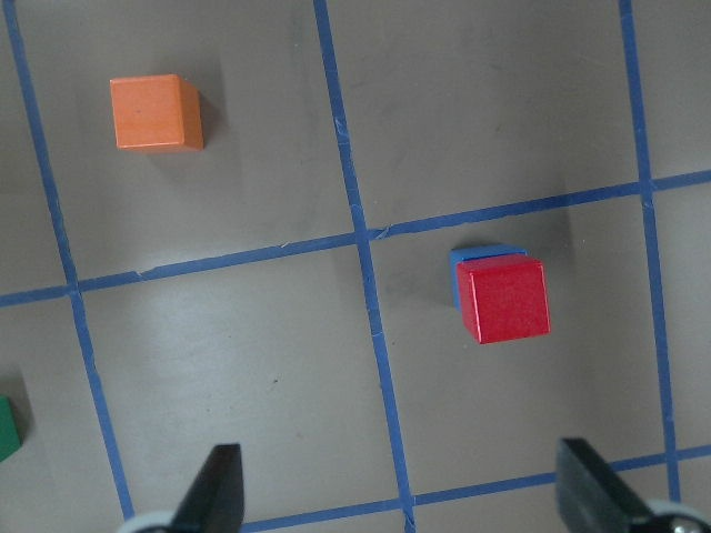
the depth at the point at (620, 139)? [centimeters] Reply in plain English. The camera is separated from the point at (620, 139) by 41.8 centimeters.
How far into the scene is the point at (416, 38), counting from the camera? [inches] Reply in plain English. The point at (416, 38) is at a depth of 16.1 inches.
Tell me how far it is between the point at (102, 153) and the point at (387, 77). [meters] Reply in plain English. The 3D distance between the point at (102, 153) and the point at (387, 77) comes to 0.240 meters.
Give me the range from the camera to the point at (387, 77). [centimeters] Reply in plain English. In this image, the depth of the point at (387, 77) is roughly 41.2 centimeters.
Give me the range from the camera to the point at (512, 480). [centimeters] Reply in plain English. The distance between the lens and the point at (512, 480) is 45.7 centimeters.
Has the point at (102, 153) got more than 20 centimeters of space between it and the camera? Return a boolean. True
